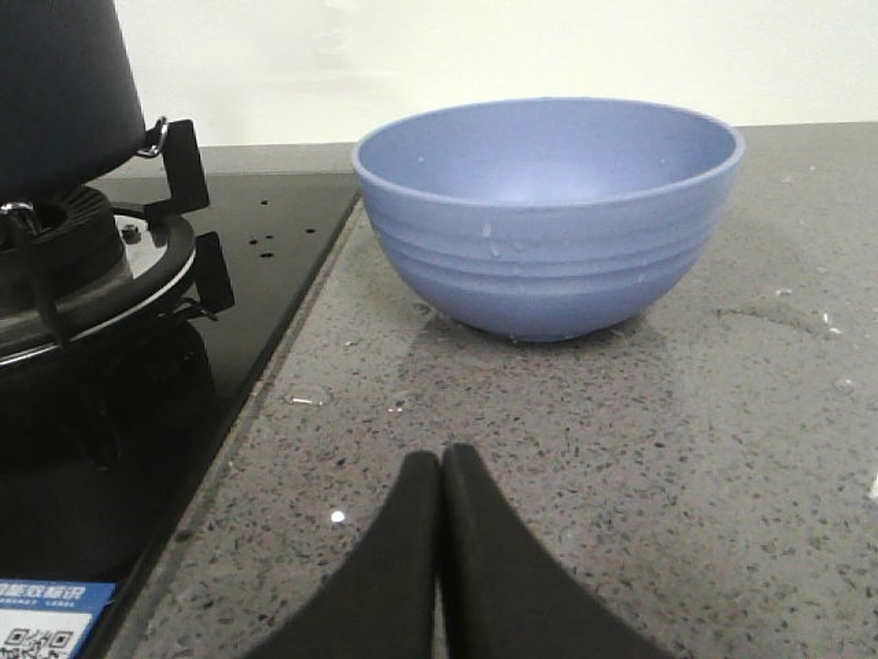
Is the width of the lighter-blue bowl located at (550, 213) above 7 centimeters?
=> Yep.
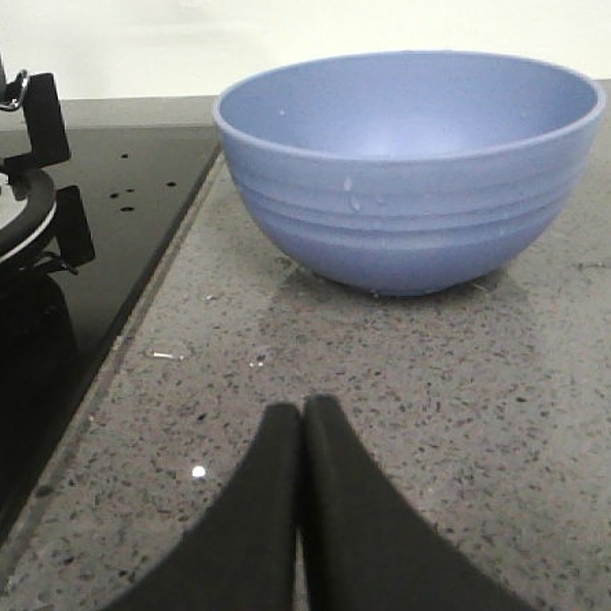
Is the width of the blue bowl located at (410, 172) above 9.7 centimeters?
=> Yep.
